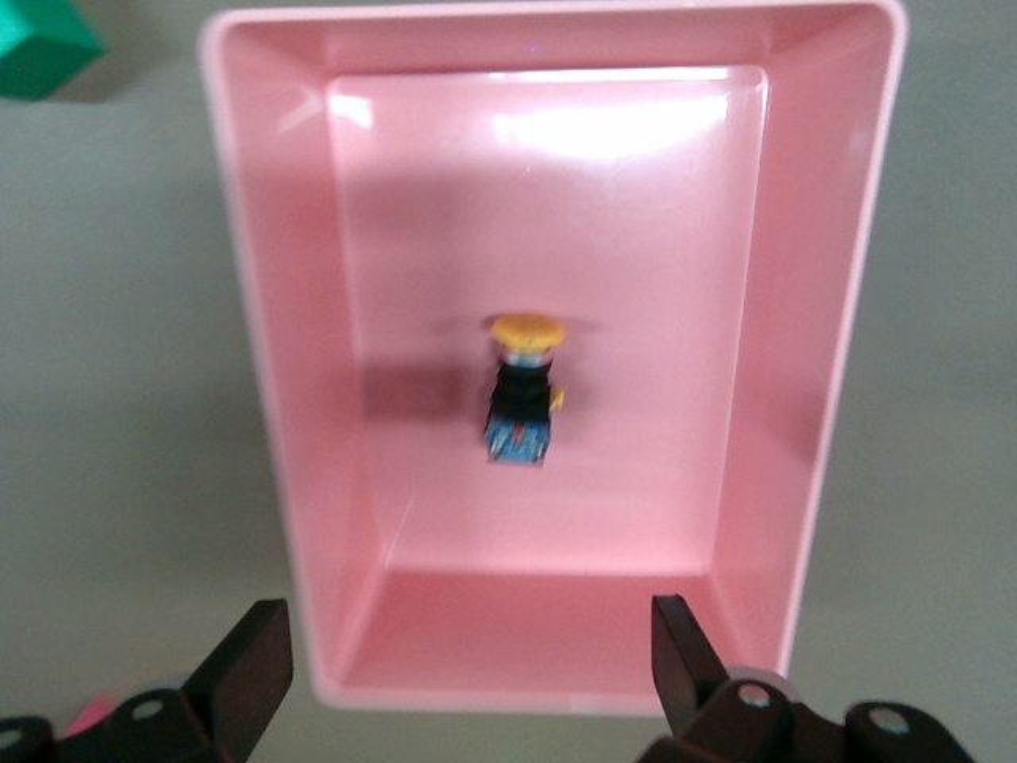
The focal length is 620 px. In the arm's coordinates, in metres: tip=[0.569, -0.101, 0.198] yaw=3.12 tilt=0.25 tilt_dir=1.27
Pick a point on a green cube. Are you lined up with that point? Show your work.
Green cube: pixel (48, 43)
Spot straight below the gripper: (512, 375)
Offset right in the image ≈ -0.209 m
Offset up in the image ≈ 0.165 m
Image right, in the arm's axes = (cos(yaw), sin(yaw)) = (cos(3.12), sin(3.12)) = (-1.000, 0.022)
Image up, in the arm's axes = (-sin(yaw), cos(yaw)) = (-0.022, -1.000)
Move = offset right · image right + offset up · image up = -0.209 · (-1.000, 0.022) + 0.165 · (-0.022, -1.000) = (0.205, -0.170) m
Goal = tip + move = (0.569, -0.101) + (0.205, -0.170) = (0.774, -0.271) m
Length of the move = √(0.205² + (-0.170)²) = 0.266 m
Lined up (within 0.02 m)? 0.266 ≥ 0.02, so no
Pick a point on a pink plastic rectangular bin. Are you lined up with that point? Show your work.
Pink plastic rectangular bin: pixel (647, 174)
Spot straight below the gripper: (512, 375)
Offset right in the image ≈ 0.070 m
Offset up in the image ≈ 0.105 m
Image right, in the arm's axes = (cos(yaw), sin(yaw)) = (cos(3.12), sin(3.12)) = (-1.000, 0.022)
Image up, in the arm's axes = (-sin(yaw), cos(yaw)) = (-0.022, -1.000)
Move = offset right · image right + offset up · image up = 0.070 · (-1.000, 0.022) + 0.105 · (-0.022, -1.000) = (-0.072, -0.103) m
Goal = tip + move = (0.569, -0.101) + (-0.072, -0.103) = (0.497, -0.204) m
Length of the move = √((-0.072)² + (-0.103)²) = 0.126 m
Lined up (within 0.02 m)? 0.126 ≥ 0.02, so no
